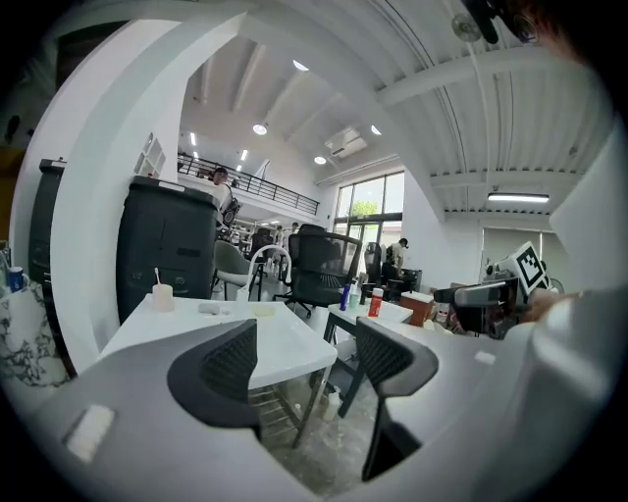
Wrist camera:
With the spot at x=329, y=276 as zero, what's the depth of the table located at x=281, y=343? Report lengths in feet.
-2.4
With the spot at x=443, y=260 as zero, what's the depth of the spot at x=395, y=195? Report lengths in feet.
5.7
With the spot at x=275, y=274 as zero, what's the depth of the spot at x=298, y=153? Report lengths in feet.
8.6
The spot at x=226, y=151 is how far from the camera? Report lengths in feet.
17.0
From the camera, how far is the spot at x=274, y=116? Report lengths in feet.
15.2
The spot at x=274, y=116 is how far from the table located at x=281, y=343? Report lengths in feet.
23.3
